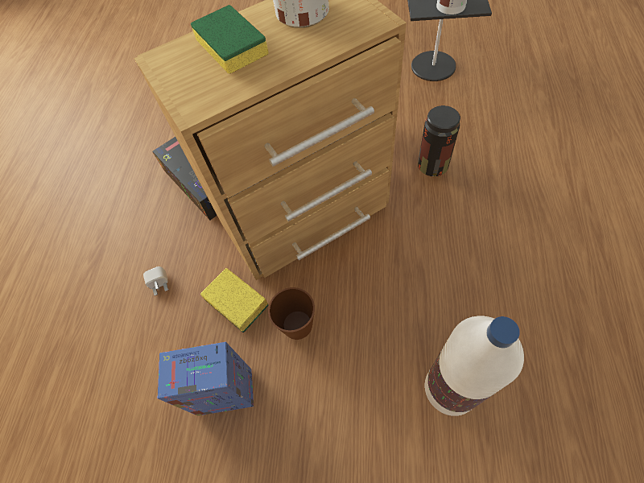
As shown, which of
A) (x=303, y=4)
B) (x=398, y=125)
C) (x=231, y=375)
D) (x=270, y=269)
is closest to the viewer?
(x=303, y=4)

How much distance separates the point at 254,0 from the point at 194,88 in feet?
3.238

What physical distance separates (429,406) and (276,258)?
1.224ft

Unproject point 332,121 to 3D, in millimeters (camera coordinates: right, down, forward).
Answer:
(14, -170, 608)

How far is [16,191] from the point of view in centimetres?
101.8

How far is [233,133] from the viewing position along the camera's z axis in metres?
0.523

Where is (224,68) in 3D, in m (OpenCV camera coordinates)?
(-0.122, -0.217, 0.536)

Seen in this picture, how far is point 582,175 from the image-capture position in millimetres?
914

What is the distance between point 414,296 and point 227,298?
0.353m

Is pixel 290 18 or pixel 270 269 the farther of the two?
pixel 270 269

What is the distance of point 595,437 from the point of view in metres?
0.669

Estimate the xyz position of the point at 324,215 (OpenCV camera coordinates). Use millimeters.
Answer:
(4, -48, 786)

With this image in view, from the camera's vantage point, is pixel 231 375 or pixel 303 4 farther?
pixel 231 375

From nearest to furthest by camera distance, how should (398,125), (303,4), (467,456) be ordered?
1. (303,4)
2. (467,456)
3. (398,125)

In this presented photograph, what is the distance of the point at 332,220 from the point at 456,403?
15.09 inches

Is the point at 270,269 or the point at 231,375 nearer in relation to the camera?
the point at 231,375

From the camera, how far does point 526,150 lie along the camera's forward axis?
3.151 feet

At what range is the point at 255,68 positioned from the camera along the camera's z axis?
54.0 centimetres

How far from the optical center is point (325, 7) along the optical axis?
1.858 ft

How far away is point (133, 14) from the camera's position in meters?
1.352

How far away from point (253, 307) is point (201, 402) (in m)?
0.197

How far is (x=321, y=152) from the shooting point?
65.5 centimetres

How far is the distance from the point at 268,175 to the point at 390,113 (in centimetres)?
23.4
